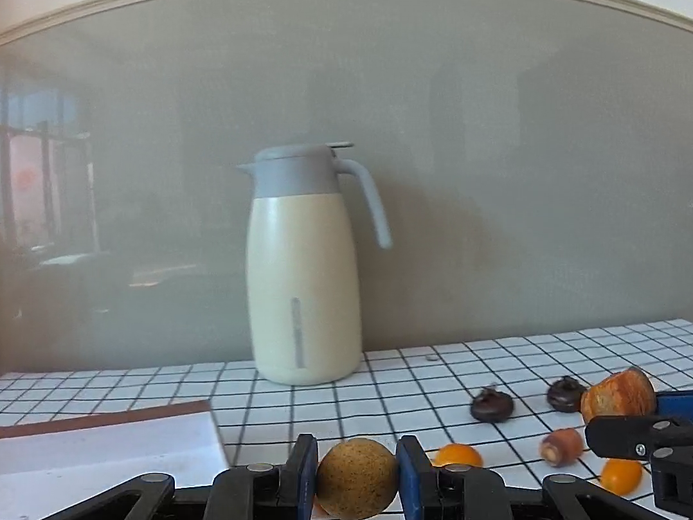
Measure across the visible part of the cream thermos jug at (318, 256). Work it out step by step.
Actual span: about 26.8 cm
Edges: (311, 145), (326, 381)
Span in the image = sqrt((326 - 311)^2 + (381 - 145)^2) = 236 px
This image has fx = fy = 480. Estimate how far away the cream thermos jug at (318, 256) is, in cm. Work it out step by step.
Depth = focal length * actual span / span in the image = 480 * 26.8 / 236 = 54.5 cm
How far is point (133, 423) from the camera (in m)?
0.383
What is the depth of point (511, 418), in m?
0.446
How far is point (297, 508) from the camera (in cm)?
9.8
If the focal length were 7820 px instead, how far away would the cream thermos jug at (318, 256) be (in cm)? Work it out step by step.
Depth = focal length * actual span / span in the image = 7820 * 26.8 / 236 = 888.0 cm
